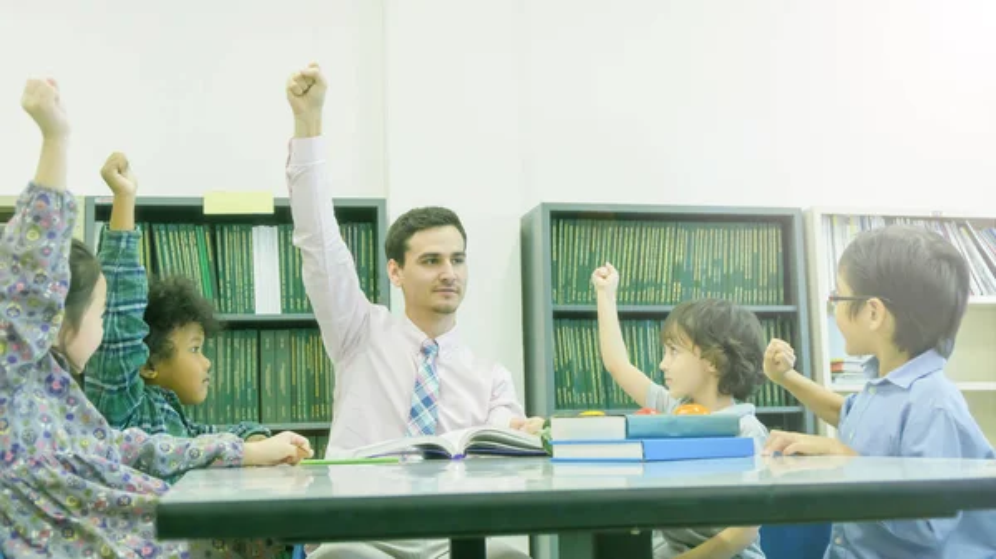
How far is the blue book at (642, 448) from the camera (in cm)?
130.5
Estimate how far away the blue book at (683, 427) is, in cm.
130.4
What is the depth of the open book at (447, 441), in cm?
165.1
